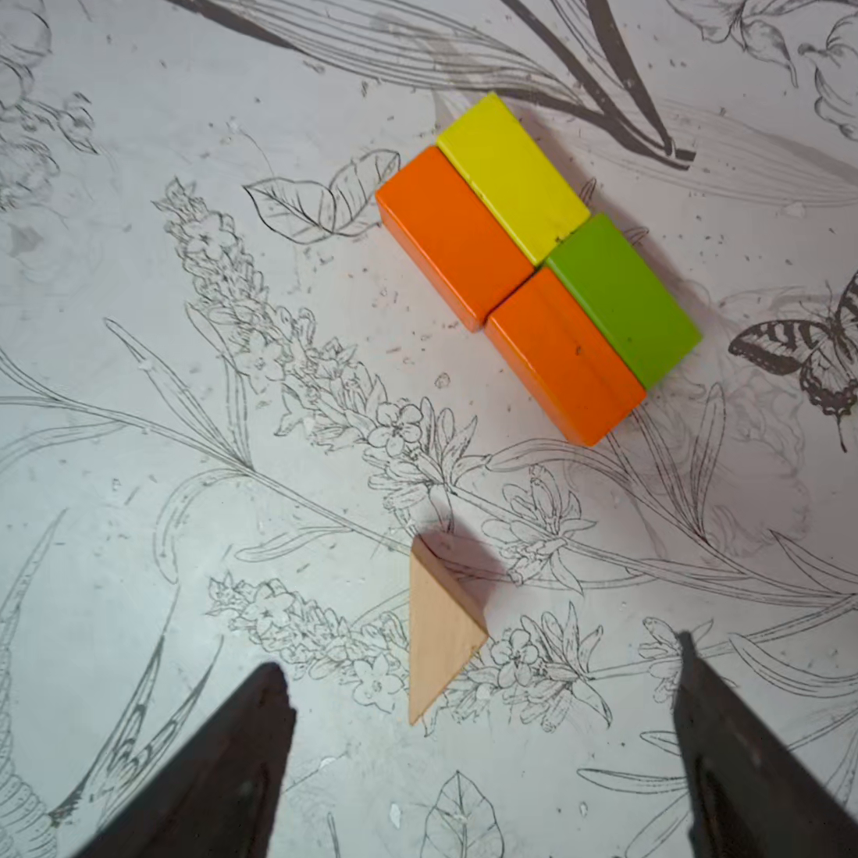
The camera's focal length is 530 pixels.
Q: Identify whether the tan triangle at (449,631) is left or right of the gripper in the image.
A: left
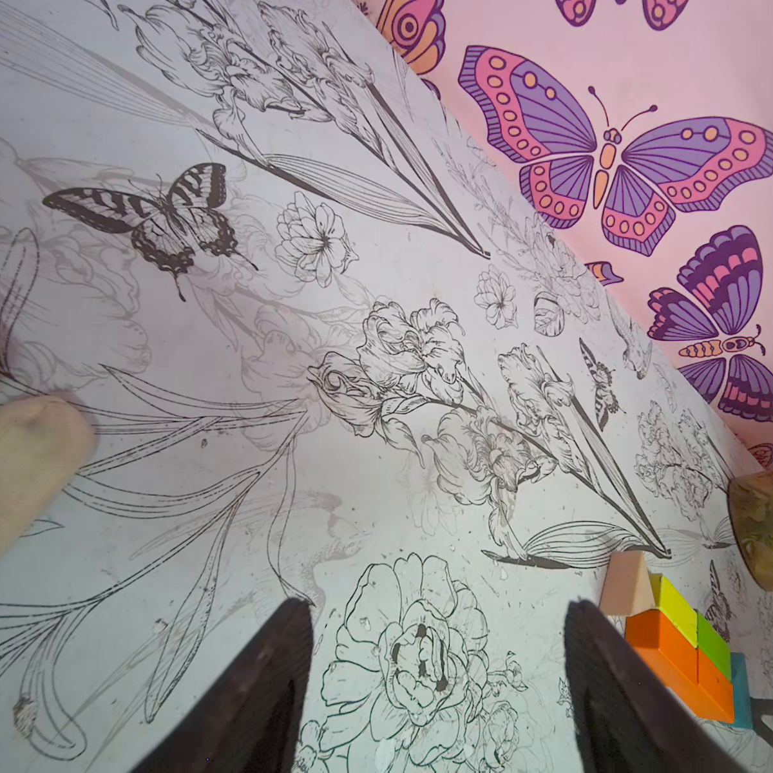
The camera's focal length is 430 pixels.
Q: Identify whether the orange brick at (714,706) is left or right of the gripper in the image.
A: right
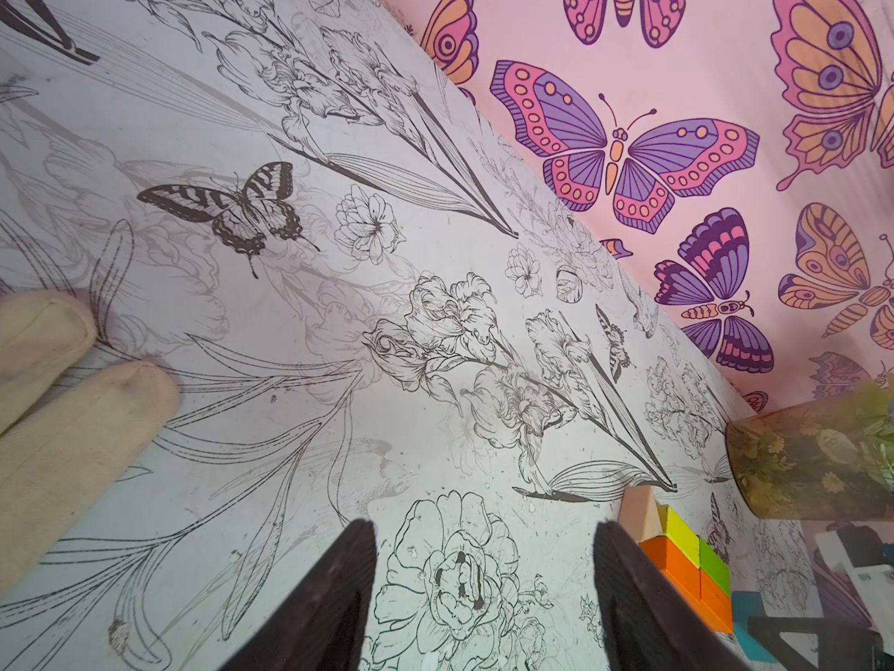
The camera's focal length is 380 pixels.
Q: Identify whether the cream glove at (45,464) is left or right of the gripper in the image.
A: left
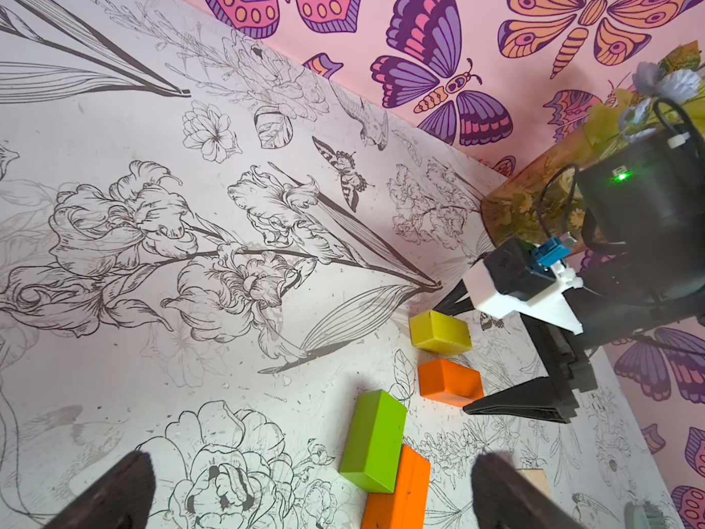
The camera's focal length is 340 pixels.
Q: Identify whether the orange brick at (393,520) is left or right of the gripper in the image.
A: right
